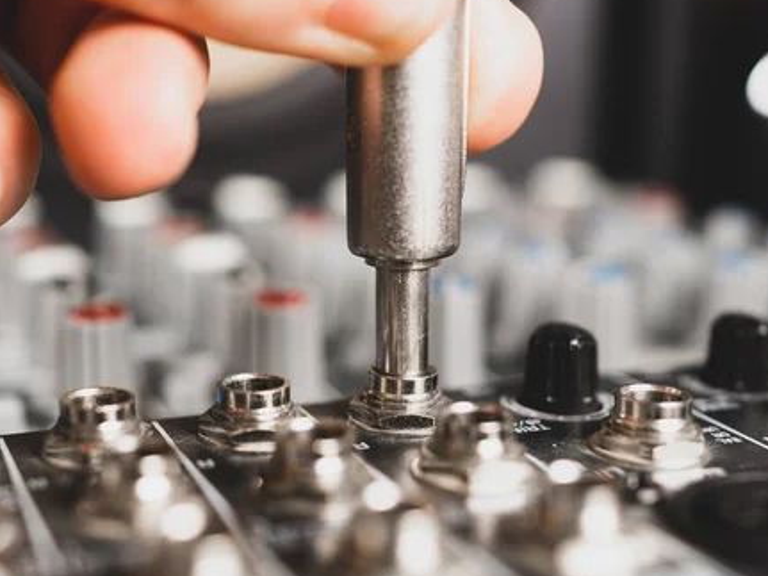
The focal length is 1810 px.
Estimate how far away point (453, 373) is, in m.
0.268
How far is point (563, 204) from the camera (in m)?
0.347
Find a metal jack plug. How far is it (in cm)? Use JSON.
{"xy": [405, 213], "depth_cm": 18.8}
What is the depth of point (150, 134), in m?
0.189
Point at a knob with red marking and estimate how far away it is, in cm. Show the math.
Position in the image: (291, 339)
Edge pixels: (275, 288), (309, 400)
Apparent size = √((309 − 275)² + (400 − 288)²) = 117 px
Physical size ≈ 1.7 cm
Depth = focal length × physical size ÷ apparent size = 1810 × 1.7 ÷ 117 = 26.3 cm
